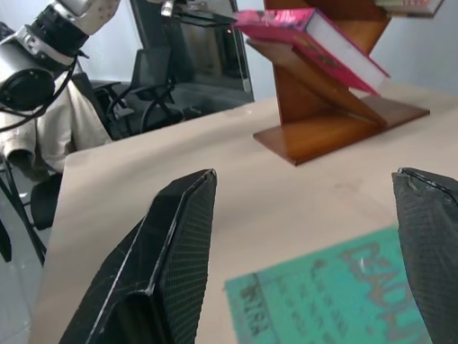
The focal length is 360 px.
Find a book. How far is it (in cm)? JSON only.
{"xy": [303, 28], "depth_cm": 42.6}
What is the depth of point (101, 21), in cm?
43.8
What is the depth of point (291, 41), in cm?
48.5
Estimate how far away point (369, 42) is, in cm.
52.7
